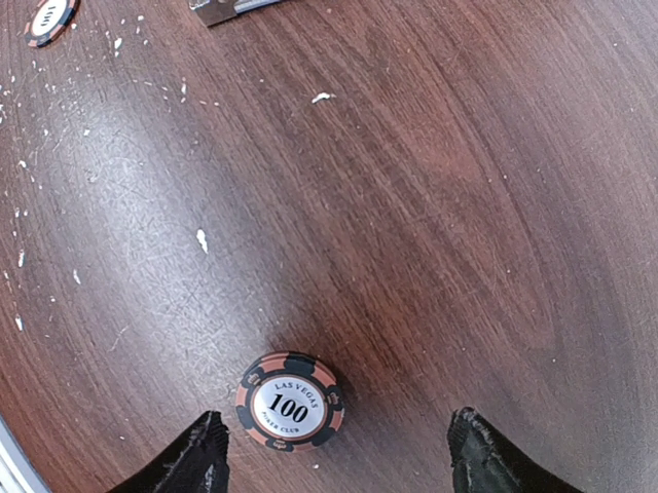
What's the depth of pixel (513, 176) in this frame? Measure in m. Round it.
0.12 metres

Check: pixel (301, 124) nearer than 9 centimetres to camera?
no

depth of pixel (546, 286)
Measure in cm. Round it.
12 centimetres

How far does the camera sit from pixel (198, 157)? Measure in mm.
121 millimetres

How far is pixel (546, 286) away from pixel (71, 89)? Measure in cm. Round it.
23 centimetres

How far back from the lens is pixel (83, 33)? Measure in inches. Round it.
5 inches

